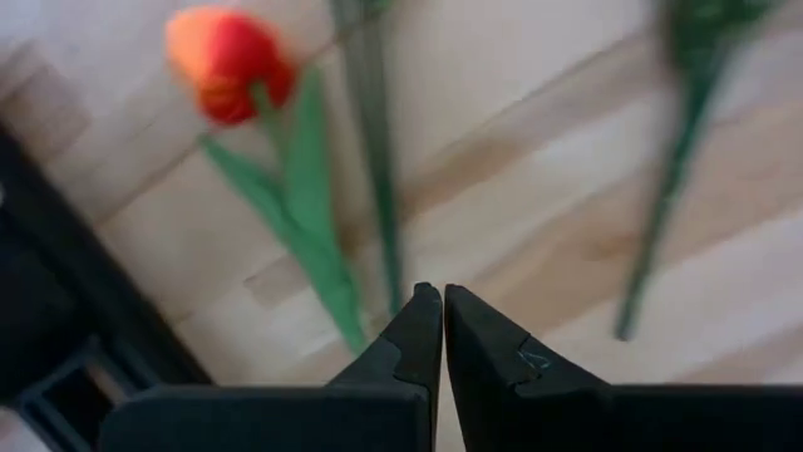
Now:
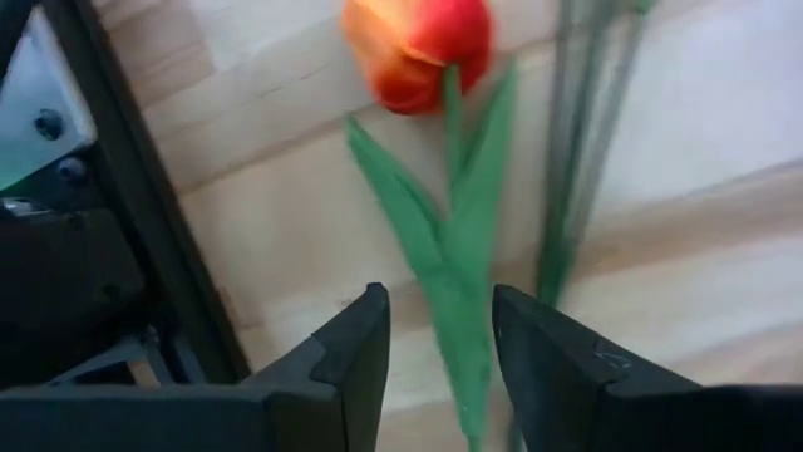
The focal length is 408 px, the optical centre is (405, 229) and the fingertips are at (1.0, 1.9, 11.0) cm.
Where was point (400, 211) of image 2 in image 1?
[262, 200]
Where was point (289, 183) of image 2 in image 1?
[175, 198]
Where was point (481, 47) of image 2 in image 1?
[271, 63]
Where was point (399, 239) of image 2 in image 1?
[269, 223]
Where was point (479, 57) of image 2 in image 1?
[279, 69]
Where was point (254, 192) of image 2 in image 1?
[151, 212]
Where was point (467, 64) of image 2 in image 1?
[269, 77]
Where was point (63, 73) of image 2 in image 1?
out of view
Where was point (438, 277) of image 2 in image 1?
[303, 246]
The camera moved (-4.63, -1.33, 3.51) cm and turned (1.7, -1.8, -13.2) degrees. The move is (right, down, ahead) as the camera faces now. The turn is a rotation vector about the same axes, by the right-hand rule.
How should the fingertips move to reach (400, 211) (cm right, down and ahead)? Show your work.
Match in image 1: (262, 200)
Lens distortion: small
Without the rotation = (262, 200) rotated by (-1.7, 1.8, 13.2) degrees = (285, 182)
Parallax in x = 285 - 400 = -115 px
Pixels from centre = 285 - 405 = -120 px
Depth = (focal length × move right - pixels from centre × move ahead) / parallax = (408 × (-4.63) - (-120) × 3.51) / (-115) = (-1889.04 - (-421.2)) / (-115) = -1467.84 / (-115) = 12.8 cm
Right of the camera = (x - centre x) × depth / focal length = (400 - 405) × 12.8 / 408 = -0.2 cm
Down from the camera = (y - centre y) × depth / focal length = (211 - 229) × 12.8 / 408 = -0.6 cm
Offset = (right, down, depth) - fingertips = (-0.2, -0.6, 12.8) - (1.0, 1.9, 11.0) = (-1.2, -2.5, 1.8) cm
If I closed now, would that point be between the fingertips? no
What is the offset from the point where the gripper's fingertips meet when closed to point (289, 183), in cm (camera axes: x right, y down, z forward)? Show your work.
Match in image 1: (175, 198)
Lens distortion: small
Without the rotation = (175, 198) rotated by (-1.7, 1.8, 13.2) degrees = (204, 161)
Parallax in x = 204 - 289 = -85 px
Pixels from centre = 204 - 405 = -201 px
Depth = (focal length × move right - pixels from centre × move ahead) / parallax = (408 × (-4.63) - (-201) × 3.51) / (-85) = (-1889.04 - (-705.51)) / (-85) = -1183.53 / (-85) = 13.9 cm
Right of the camera = (x - centre x) × depth / focal length = (289 - 405) × 13.9 / 408 = -4.0 cm
Down from the camera = (y - centre y) × depth / focal length = (183 - 229) × 13.9 / 408 = -1.6 cm
Offset = (right, down, depth) - fingertips = (-4.0, -1.6, 13.9) - (1.0, 1.9, 11.0) = (-5.0, -3.5, 2.9) cm
If I closed now, would that point be between the fingertips? no
